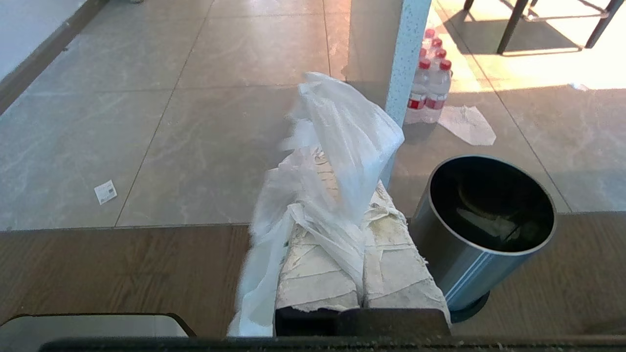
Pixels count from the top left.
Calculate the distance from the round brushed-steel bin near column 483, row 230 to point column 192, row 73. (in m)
1.188 m.
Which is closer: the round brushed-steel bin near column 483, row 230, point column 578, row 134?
The round brushed-steel bin near column 483, row 230.
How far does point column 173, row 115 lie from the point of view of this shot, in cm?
112.5 cm.
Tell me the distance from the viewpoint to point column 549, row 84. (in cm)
120.5 cm.
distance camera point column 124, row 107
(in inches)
45.7 in.
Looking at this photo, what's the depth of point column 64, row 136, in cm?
106.7 cm.
